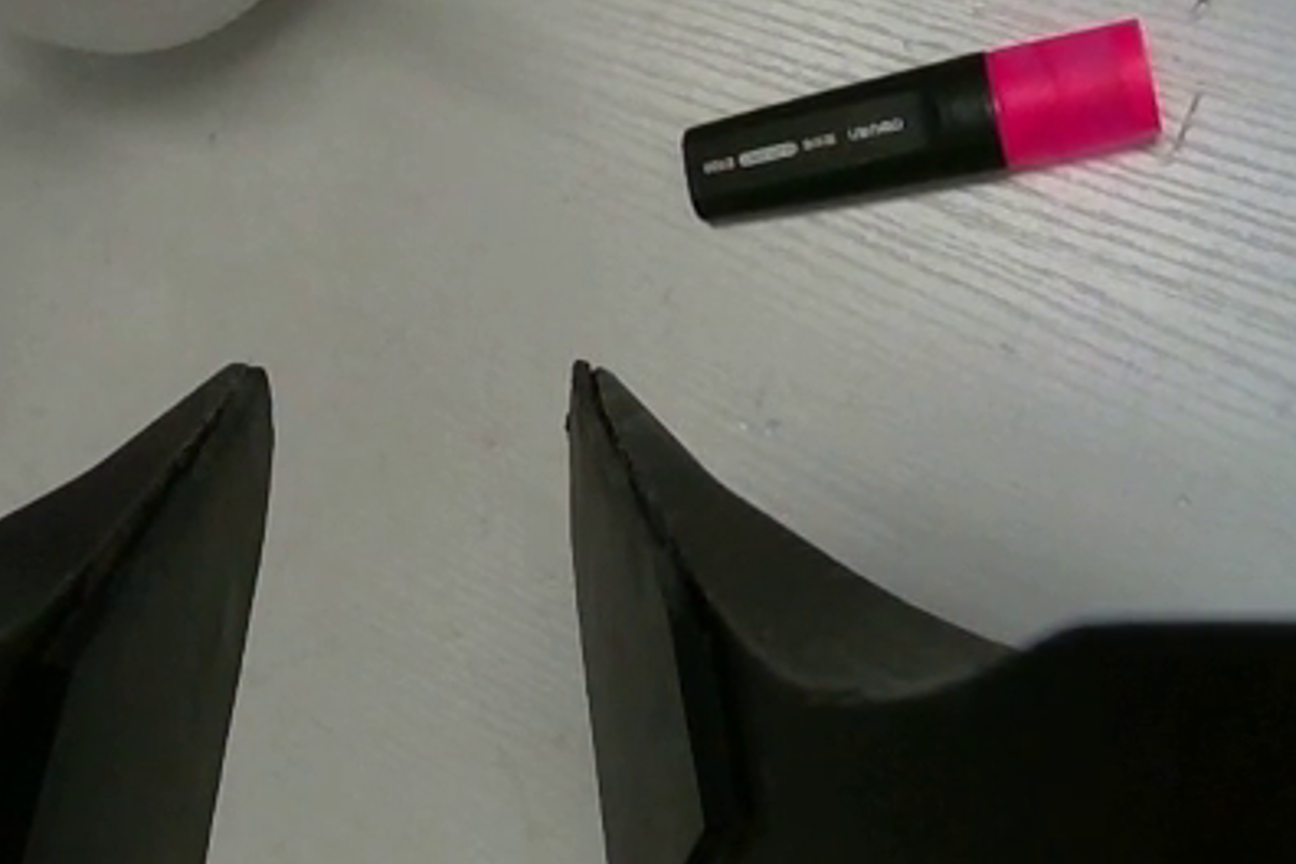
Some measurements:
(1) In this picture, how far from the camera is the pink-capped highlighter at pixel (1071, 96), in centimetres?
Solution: 27.7 centimetres
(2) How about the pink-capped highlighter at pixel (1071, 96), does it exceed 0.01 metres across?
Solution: yes
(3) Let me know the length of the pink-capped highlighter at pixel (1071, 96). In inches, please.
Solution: 4.1 inches
